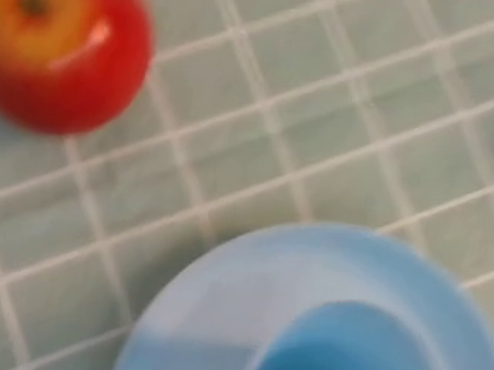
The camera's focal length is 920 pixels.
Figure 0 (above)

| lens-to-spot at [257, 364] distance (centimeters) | 44.1 |
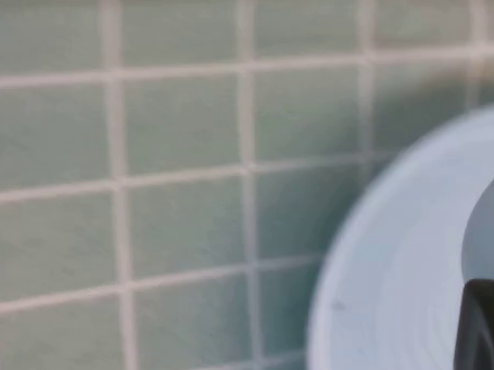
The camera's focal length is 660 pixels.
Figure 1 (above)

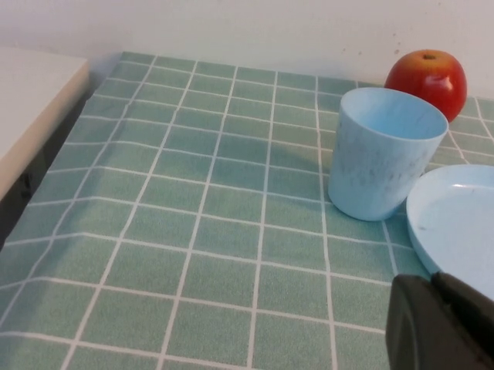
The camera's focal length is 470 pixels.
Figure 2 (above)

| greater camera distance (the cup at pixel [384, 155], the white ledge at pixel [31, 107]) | white ledge |
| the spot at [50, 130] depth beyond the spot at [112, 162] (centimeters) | 6.4 |
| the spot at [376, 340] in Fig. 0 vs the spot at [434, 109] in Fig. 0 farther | spot at [434, 109] in Fig. 0 |
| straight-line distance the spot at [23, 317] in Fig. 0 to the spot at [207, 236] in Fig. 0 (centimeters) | 9.7 |
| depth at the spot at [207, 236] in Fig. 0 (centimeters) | 46.6 |
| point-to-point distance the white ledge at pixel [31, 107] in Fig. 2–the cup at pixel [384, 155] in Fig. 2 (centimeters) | 33.5 |
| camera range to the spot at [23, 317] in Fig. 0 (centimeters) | 44.7 |
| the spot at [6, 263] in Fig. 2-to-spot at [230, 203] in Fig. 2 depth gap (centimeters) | 7.3 |
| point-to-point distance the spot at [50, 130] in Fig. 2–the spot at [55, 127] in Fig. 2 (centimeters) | 1.3 |
